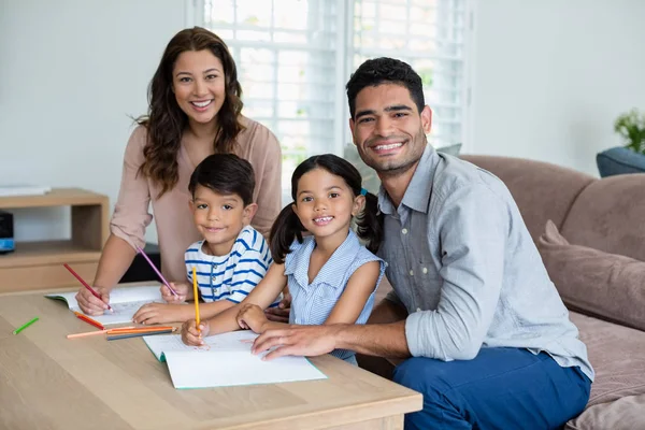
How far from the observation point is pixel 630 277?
7.53 feet

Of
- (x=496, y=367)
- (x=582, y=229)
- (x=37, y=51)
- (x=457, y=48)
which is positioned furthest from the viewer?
(x=457, y=48)

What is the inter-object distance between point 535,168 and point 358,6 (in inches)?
69.0

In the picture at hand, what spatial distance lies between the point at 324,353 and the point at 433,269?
0.34 meters

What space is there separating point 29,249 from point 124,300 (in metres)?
1.61

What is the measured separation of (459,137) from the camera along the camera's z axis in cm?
486

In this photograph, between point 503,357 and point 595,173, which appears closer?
point 503,357

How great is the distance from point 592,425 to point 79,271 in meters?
2.31

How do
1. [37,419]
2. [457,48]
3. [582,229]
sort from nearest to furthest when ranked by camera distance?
[37,419] → [582,229] → [457,48]

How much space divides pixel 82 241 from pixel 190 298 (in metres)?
1.72

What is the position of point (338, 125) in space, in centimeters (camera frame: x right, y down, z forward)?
(8, -47, 438)

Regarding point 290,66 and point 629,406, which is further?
point 290,66

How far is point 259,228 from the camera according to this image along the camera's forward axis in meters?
2.31

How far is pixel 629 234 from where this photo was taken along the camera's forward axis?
8.34ft

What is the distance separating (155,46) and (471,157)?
1.59 metres

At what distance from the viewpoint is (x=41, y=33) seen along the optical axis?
12.0 ft

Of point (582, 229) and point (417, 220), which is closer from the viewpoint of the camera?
point (417, 220)

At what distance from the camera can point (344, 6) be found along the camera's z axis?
4336mm

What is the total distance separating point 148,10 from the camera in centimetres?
388

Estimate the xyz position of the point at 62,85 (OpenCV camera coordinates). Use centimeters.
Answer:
(-116, -58, 371)

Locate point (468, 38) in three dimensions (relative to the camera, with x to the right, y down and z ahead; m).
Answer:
(0.84, -1.02, 4.80)

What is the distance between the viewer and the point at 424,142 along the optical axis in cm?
180

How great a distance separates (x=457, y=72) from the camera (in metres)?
4.82
